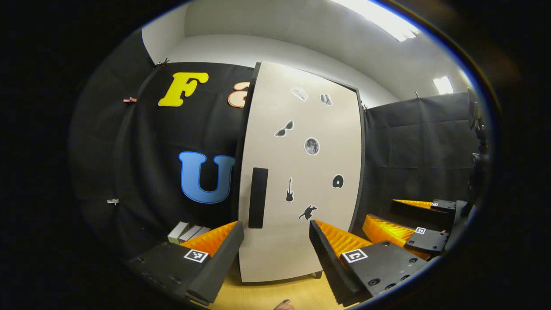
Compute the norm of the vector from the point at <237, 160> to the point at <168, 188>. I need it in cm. 59.5 cm
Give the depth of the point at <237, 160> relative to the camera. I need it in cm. 33.1 cm
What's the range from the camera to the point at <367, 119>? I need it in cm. 105.2 cm
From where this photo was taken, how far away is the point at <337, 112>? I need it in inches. 14.9 in
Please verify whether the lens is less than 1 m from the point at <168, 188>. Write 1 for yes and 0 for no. 1
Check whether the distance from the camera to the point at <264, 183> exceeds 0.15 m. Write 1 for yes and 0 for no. 1
